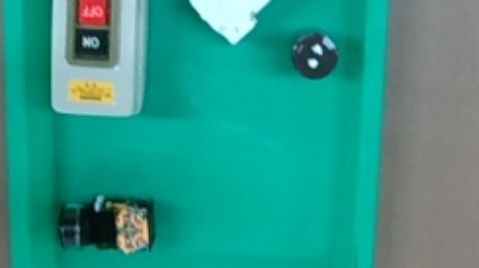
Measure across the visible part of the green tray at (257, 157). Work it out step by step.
Actual span ~ 26.2 cm
Edge pixels: (7, 92), (382, 99)
Apparent span = sqrt((382 - 7)**2 + (99 - 92)**2) = 375 px
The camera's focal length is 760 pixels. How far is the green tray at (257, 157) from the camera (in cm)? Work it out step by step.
Depth = focal length * actual span / apparent span = 760 * 26.2 / 375 = 53.1 cm
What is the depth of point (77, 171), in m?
0.57
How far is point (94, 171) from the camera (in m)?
0.57
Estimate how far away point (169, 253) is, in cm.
57.9
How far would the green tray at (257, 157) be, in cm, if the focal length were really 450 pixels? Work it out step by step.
Depth = focal length * actual span / apparent span = 450 * 26.2 / 375 = 31.4 cm
